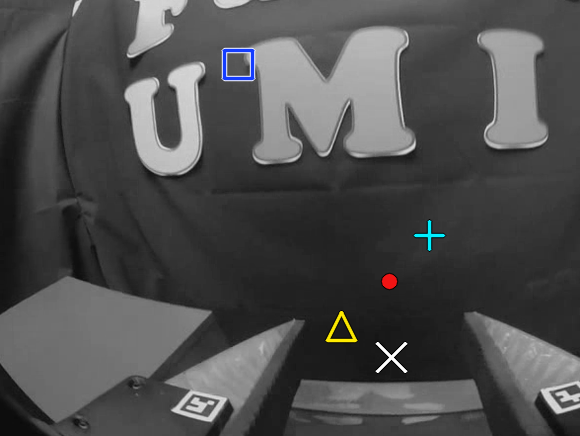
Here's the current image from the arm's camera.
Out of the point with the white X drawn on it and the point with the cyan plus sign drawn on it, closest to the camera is the point with the cyan plus sign drawn on it.
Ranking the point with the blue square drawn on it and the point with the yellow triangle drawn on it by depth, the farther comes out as the point with the yellow triangle drawn on it.
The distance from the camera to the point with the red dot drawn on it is 733 mm.
